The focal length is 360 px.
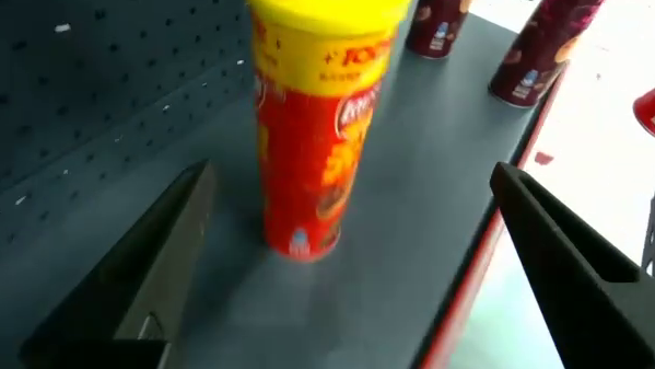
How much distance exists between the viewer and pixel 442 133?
399 millimetres

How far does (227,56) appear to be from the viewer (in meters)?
0.350

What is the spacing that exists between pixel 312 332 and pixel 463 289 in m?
0.126

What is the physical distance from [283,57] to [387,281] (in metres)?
0.197

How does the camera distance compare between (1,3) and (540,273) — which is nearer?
(540,273)

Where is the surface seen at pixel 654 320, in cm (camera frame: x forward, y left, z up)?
(7.0, -6.4, -2.7)

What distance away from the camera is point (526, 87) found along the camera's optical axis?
430mm

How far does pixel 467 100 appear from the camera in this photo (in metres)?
0.444

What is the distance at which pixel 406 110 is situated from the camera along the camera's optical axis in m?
0.419

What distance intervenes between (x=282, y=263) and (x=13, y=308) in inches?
7.39

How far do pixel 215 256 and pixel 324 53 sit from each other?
0.200 m

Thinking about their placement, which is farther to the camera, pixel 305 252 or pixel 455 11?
pixel 455 11

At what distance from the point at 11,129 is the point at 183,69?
130 mm

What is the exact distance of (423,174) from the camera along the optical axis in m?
0.356

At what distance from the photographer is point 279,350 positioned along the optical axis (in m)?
0.246

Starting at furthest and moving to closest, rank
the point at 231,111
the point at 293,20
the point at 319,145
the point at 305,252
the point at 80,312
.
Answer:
the point at 231,111, the point at 305,252, the point at 319,145, the point at 293,20, the point at 80,312

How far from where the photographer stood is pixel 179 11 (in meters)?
0.279

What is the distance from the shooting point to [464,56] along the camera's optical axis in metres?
0.510

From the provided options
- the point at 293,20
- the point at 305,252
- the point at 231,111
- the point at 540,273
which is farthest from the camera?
the point at 231,111

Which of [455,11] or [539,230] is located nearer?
[539,230]

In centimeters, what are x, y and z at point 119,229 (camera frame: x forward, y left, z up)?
(29.1, 17.0, -3.7)

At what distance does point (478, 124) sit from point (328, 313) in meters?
0.283

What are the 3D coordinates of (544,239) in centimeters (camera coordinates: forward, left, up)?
(9.7, -5.9, -1.5)
